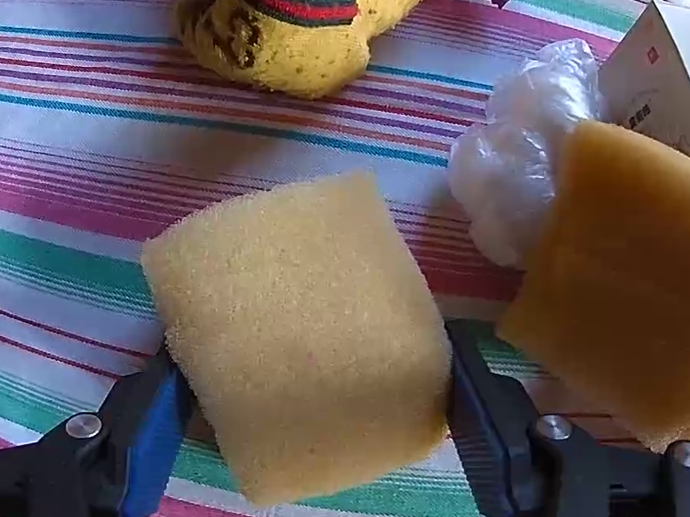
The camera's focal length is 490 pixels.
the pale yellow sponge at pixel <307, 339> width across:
58mm
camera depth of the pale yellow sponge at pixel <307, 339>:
102mm
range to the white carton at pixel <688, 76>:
102mm
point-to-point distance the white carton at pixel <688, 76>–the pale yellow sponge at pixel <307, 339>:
121mm
